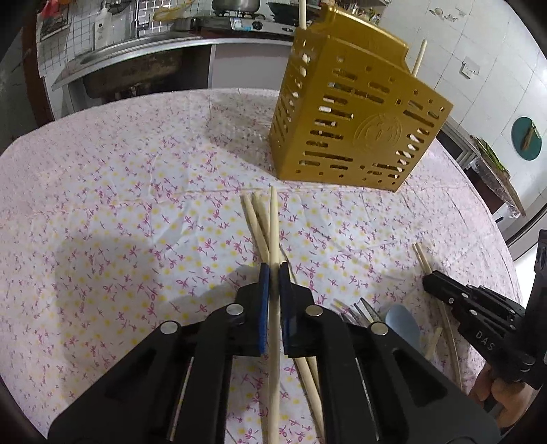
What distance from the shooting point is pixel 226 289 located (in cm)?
12.5

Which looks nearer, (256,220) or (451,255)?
(256,220)

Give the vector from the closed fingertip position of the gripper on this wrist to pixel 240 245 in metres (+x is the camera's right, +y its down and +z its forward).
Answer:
(-0.022, -0.015, 0.013)

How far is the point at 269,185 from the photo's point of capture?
0.180m

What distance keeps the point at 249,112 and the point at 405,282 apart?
257mm

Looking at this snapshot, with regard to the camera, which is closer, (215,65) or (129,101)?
(129,101)

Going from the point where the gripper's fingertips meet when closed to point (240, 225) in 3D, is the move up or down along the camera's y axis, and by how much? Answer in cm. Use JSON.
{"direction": "up", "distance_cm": 2.9}

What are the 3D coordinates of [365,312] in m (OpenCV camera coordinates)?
(0.067, 0.068, 0.131)

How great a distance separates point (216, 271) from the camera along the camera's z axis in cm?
12.9

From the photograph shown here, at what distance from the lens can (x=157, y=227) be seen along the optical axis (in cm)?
13.5

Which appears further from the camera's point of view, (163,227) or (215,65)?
(215,65)

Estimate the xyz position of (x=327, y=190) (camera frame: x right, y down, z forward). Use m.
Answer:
(0.051, -0.026, 0.194)

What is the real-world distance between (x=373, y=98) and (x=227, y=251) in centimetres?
15.4

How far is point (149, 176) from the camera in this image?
15.7 centimetres

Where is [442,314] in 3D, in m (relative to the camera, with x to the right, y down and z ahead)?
(0.166, 0.095, 0.141)

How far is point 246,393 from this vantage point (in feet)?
0.293

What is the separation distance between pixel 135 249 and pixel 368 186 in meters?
0.224

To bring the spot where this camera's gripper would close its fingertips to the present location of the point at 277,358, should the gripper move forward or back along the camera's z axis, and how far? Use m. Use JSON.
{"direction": "back", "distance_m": 0.031}

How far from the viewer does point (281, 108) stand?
18.0 centimetres

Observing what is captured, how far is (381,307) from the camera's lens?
0.449 feet

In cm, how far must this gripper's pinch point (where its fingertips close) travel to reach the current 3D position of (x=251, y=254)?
2.0

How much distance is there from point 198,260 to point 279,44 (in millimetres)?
1076

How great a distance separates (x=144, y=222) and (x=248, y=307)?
10.7cm

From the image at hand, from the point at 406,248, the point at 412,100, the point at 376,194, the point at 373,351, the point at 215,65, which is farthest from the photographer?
the point at 215,65

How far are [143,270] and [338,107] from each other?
176 millimetres

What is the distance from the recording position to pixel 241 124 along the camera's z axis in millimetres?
227

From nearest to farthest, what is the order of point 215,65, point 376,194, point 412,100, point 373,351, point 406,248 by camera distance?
1. point 373,351
2. point 412,100
3. point 406,248
4. point 376,194
5. point 215,65
